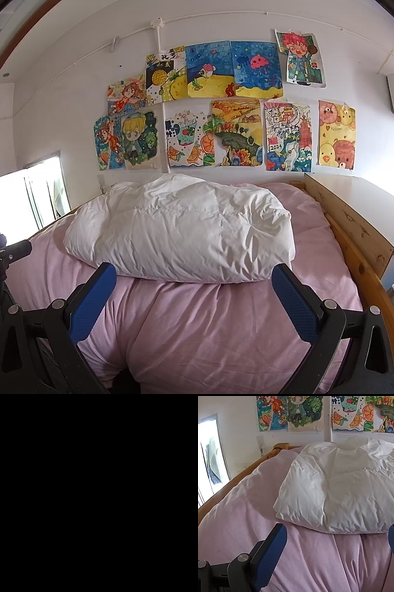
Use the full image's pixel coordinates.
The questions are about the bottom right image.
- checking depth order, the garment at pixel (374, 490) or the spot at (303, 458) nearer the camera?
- The garment at pixel (374, 490)
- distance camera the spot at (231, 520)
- 0.232 metres
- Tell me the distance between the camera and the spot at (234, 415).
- 0.816 metres
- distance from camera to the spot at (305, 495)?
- 0.212 metres
